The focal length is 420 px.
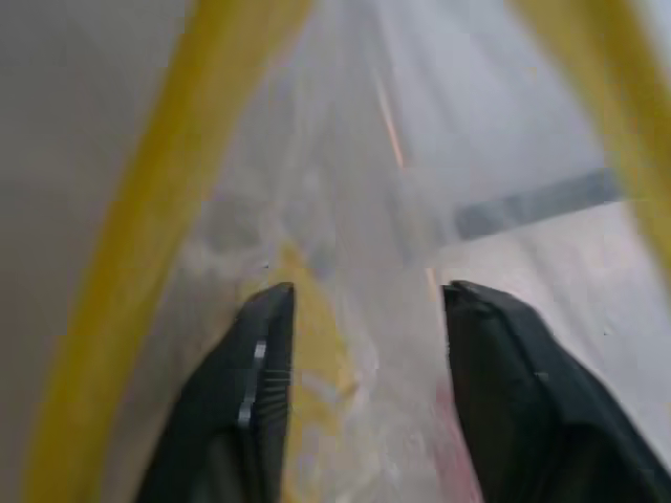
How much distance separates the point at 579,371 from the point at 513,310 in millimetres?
14

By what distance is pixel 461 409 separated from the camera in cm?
8.8

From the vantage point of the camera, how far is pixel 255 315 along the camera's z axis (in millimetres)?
79

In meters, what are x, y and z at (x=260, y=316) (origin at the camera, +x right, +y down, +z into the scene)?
(-0.013, 0.012, 0.078)

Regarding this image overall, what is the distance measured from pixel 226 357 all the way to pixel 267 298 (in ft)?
0.066

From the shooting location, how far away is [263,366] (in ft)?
0.227

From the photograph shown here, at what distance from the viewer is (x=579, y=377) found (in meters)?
0.064

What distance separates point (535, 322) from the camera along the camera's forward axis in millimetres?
73

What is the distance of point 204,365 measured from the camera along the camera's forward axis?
0.227 ft

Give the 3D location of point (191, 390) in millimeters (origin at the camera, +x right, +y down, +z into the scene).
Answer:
(-22, 22, 65)

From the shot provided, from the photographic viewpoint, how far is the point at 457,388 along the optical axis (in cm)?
9.1

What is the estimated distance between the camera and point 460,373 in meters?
0.088

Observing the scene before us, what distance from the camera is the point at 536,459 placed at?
61 millimetres

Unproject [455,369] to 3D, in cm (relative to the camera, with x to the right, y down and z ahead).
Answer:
(2.8, 2.7, 9.2)
